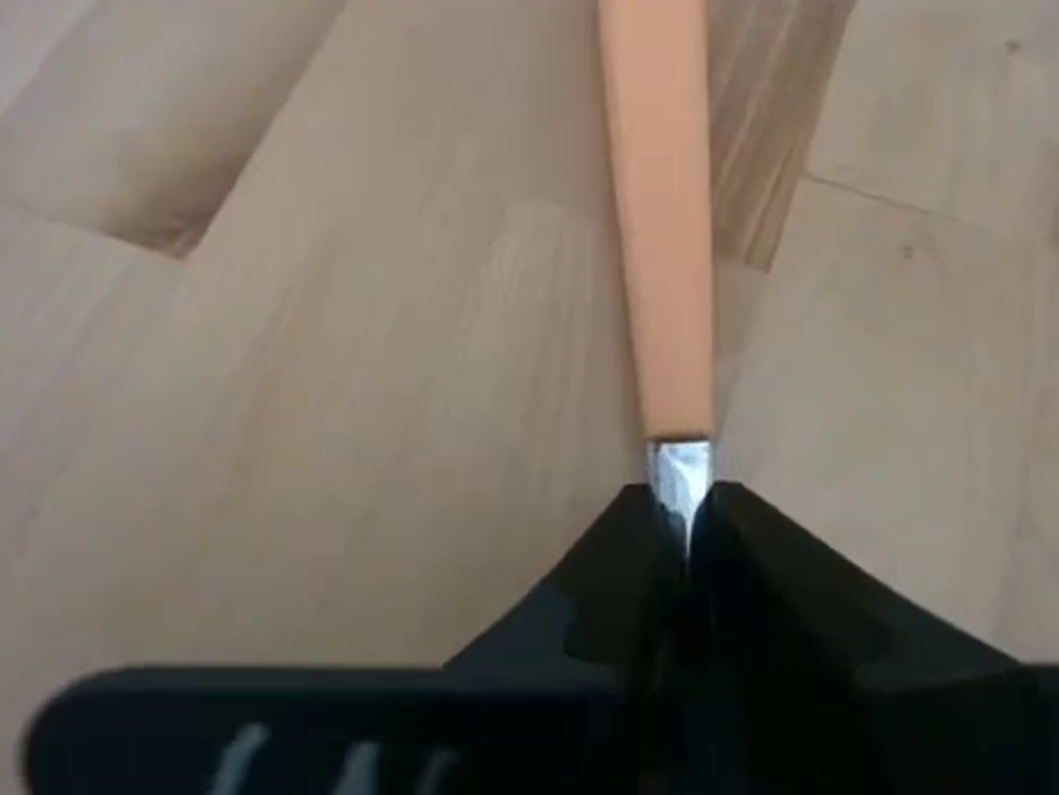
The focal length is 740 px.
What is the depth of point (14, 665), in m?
0.10
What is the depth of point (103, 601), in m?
0.10
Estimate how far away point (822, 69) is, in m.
0.13
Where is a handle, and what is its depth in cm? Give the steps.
Location: (674, 119)
Edges: (617, 207), (708, 204)
Size in the image = √((708 − 617)² + (207 − 204)²) = 91 px
Actual size ≈ 1.3 cm
Distance from the camera = focal length × actual size ÷ size in the image = 740 × 1.3 ÷ 91 = 10.6 cm
